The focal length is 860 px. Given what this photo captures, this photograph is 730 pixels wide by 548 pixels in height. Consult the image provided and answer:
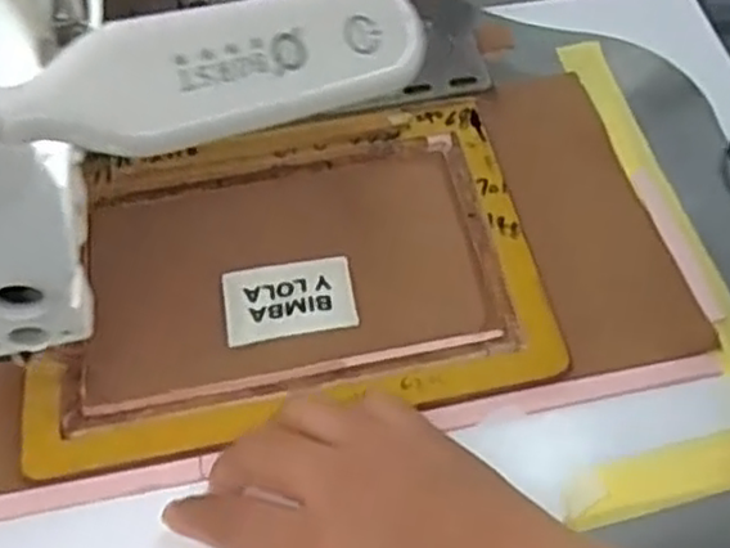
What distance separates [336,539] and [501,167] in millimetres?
228

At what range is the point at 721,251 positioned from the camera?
15.91 inches

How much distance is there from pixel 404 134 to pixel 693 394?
0.633ft

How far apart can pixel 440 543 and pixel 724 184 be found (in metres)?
0.262

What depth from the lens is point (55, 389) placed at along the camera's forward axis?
0.370 metres

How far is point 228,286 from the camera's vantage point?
1.313 ft

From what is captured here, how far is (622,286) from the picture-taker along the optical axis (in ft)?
1.273

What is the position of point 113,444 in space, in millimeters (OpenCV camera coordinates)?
(-104, 71, 361)

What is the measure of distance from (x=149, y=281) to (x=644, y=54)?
0.978 feet

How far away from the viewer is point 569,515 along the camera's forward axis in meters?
0.330

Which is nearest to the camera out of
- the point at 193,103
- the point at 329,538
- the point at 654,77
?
the point at 193,103

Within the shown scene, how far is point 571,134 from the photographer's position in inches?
17.66

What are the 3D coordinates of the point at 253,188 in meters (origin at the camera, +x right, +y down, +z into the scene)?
(-0.056, -0.043, 0.439)

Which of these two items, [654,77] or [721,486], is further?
[654,77]

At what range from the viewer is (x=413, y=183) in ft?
1.425

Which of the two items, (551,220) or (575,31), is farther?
(575,31)

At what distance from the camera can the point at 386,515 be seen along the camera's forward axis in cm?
26.6

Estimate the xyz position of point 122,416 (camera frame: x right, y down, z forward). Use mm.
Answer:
(-102, 60, 367)

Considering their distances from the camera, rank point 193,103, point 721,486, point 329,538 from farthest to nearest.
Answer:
1. point 721,486
2. point 329,538
3. point 193,103

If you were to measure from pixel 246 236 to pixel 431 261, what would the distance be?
0.297 feet

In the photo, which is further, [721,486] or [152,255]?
[152,255]

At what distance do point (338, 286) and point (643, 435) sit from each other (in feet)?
0.488

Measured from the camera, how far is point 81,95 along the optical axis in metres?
0.181
